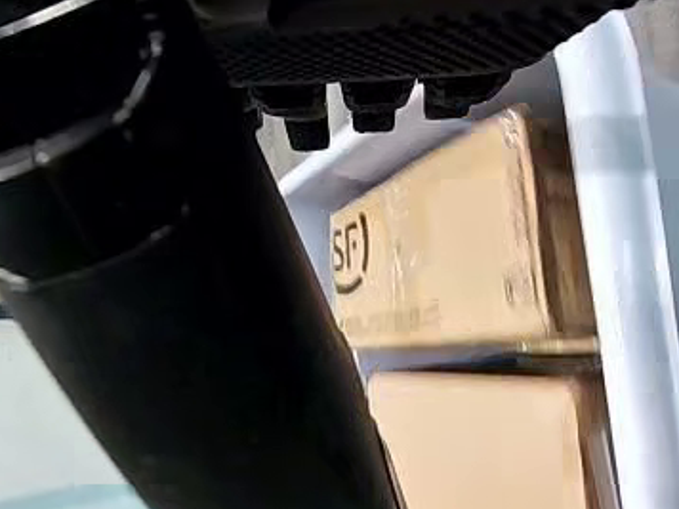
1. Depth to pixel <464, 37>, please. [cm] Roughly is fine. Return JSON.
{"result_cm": 7}
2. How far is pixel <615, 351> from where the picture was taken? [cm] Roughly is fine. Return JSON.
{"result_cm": 25}
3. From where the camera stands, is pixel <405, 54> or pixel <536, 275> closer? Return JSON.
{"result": "pixel <405, 54>"}
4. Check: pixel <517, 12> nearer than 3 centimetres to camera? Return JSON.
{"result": false}
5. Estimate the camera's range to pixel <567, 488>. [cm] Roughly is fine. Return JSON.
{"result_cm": 39}
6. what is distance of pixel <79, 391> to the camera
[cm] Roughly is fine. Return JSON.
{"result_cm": 6}
